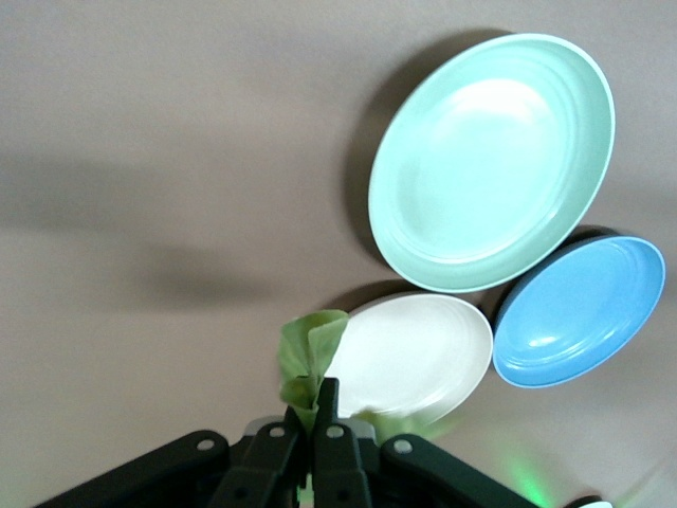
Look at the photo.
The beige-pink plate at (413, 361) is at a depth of 414 mm.
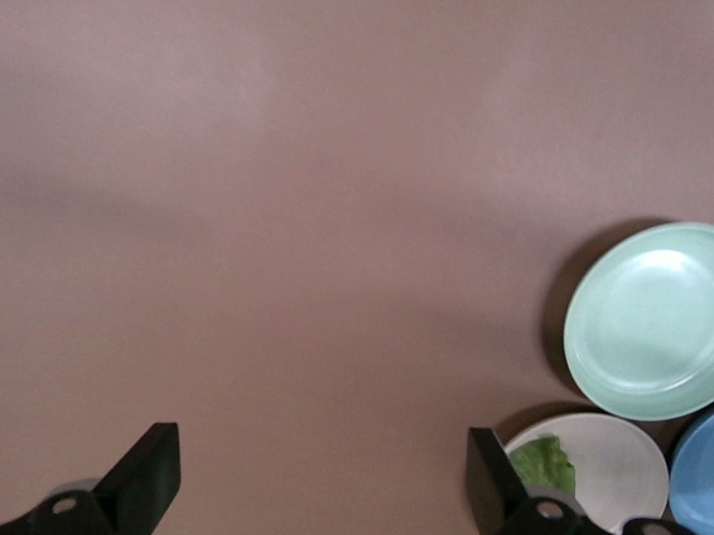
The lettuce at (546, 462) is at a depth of 503 mm.
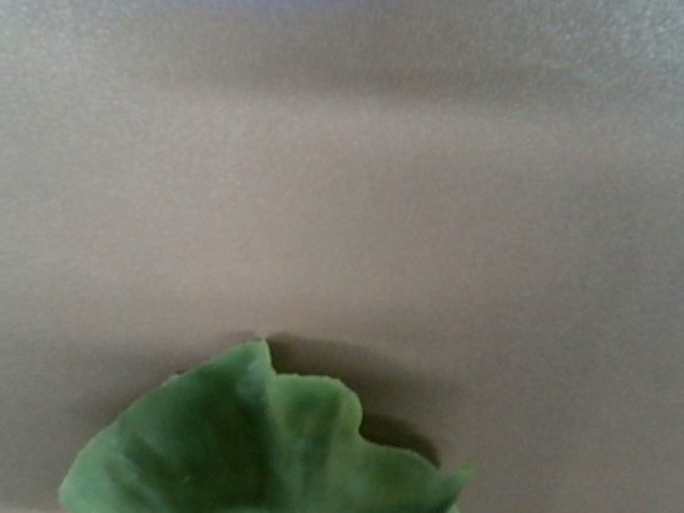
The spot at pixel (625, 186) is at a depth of 142 mm.
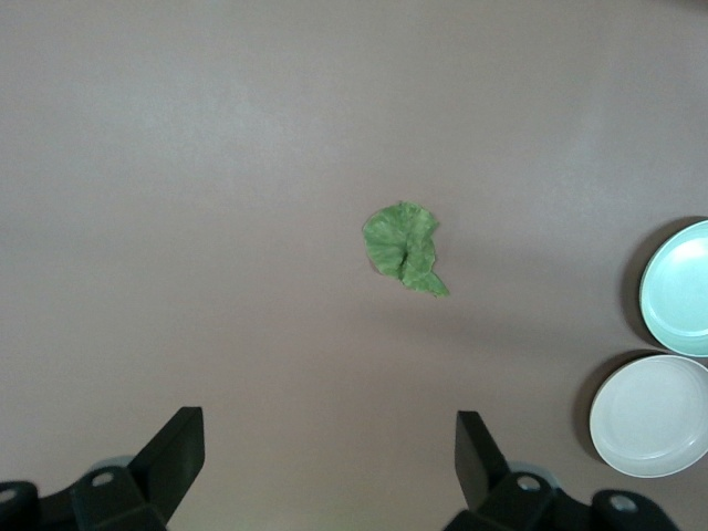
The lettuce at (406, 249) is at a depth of 594 mm.
